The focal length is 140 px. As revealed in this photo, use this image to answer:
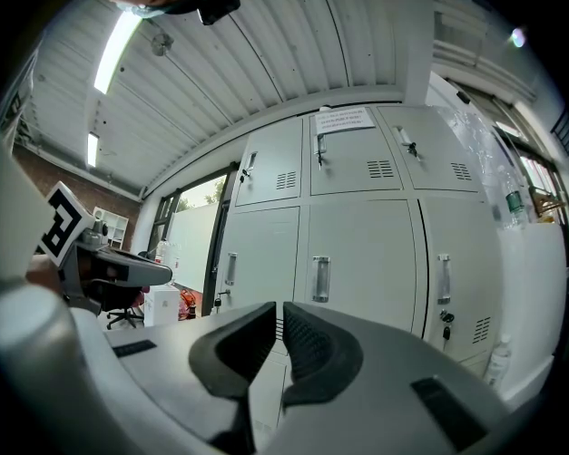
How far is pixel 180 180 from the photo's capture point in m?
2.246

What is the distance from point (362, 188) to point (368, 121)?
31.4 centimetres

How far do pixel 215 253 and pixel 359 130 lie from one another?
5.254ft

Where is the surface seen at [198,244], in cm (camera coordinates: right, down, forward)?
(-120.6, 22.9, 171.7)

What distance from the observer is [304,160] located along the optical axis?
0.439m

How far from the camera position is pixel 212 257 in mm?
1401

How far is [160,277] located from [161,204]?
13.122 ft

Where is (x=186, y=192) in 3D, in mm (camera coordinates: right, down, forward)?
(-1993, -729, 2401)

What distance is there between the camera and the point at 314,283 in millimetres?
308

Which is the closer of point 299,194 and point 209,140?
point 299,194

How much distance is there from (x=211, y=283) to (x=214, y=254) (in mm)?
328

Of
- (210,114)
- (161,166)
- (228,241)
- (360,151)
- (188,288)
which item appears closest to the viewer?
(360,151)

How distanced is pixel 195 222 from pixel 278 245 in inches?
80.21

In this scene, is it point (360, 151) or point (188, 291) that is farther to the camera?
point (188, 291)

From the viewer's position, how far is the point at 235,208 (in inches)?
19.56

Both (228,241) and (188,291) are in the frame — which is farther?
(188,291)

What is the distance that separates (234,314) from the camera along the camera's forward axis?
0.077 meters

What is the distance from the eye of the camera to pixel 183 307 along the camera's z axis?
124.7cm

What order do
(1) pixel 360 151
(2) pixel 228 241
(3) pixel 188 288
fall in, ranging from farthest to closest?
(3) pixel 188 288 > (2) pixel 228 241 > (1) pixel 360 151

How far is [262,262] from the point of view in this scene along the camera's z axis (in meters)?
0.380

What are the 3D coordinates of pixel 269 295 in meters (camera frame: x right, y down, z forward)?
(-0.041, 0.181, 0.342)

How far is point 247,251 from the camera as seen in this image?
1.356 ft

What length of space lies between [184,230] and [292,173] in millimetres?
2301
